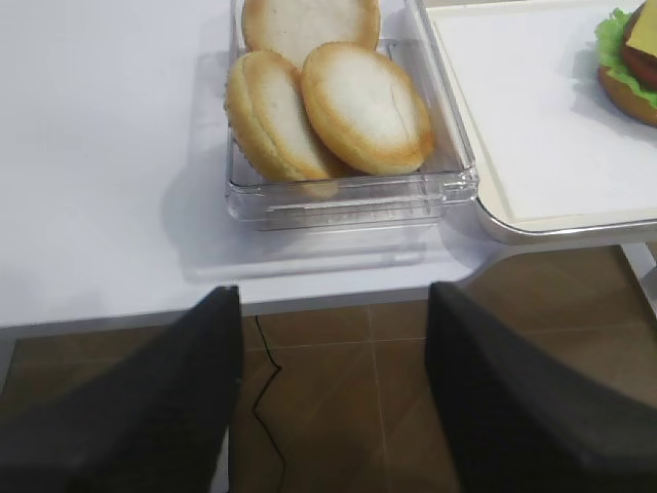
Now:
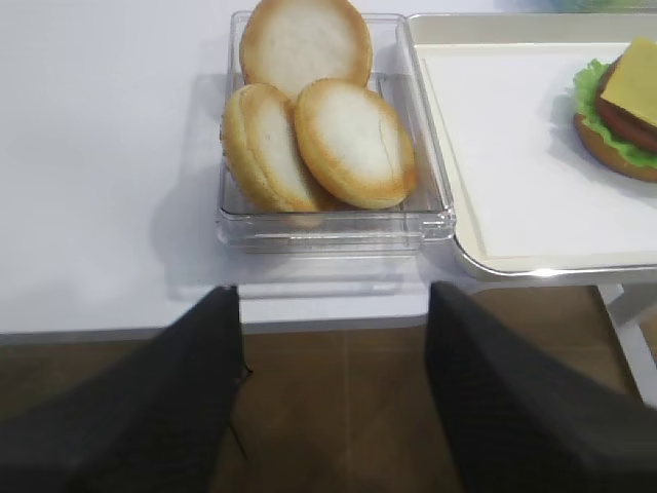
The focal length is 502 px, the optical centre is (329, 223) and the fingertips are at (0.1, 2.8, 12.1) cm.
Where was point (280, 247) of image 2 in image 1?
[295, 220]
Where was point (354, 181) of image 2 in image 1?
[368, 146]
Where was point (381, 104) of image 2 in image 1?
[391, 66]
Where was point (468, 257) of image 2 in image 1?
[494, 218]
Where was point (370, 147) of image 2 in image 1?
[382, 111]
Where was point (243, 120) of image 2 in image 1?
[247, 86]
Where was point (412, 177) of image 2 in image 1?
[429, 141]
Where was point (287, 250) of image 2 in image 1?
[303, 224]
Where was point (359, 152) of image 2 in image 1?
[371, 117]
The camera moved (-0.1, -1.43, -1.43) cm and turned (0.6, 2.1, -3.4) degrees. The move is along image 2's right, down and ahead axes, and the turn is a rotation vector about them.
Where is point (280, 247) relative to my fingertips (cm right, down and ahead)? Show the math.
In image 1: (295, 220)
Lens distortion: small
Corrected for the turn = (295, 220) rotated by (-0.6, -2.1, 3.4) degrees = (277, 223)
Shift in y = 223 - 247 = -24 px
Pixels from centre = 223 - 223 = 0 px
Depth = (focal length * move down - pixels from centre * move ahead) / shift = (502 * (-1.43) - 0 * (-1.43)) / (-24) = (-717.86 - 0) / (-24) = -717.86 / (-24) = 29.9 cm
Right of the camera = (x - centre x) * depth / focal length = (280 - 329) * 29.9 / 502 = -2.9 cm
Down from the camera = (y - centre y) * depth / focal length = (247 - 223) * 29.9 / 502 = 1.4 cm
From the fingertips = (right, down, depth) - fingertips = (-2.9, 1.4, 29.9) - (0.1, 2.8, 12.1) = (-3.0, -1.4, 17.8) cm
If I closed now, would that point be between the fingertips? no
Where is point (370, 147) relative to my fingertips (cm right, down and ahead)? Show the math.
In image 1: (382, 111)
Lens distortion: small
Corrected for the turn = (382, 111) rotated by (-0.6, -2.1, 3.4) degrees = (370, 120)
Shift in y = 120 - 147 = -27 px
Pixels from centre = 120 - 223 = -103 px
Depth = (focal length * move down - pixels from centre * move ahead) / shift = (502 * (-1.43) - (-103) * (-1.43)) / (-27) = (-717.86 - 147.29) / (-27) = -865.15 / (-27) = 32.0 cm
Right of the camera = (x - centre x) * depth / focal length = (370 - 329) * 32.0 / 502 = 2.6 cm
Down from the camera = (y - centre y) * depth / focal length = (147 - 223) * 32.0 / 502 = -4.8 cm
From the fingertips = (right, down, depth) - fingertips = (2.6, -4.8, 32.0) - (0.1, 2.8, 12.1) = (2.5, -7.6, 19.9) cm
If I closed now, would that point be between the fingertips? no
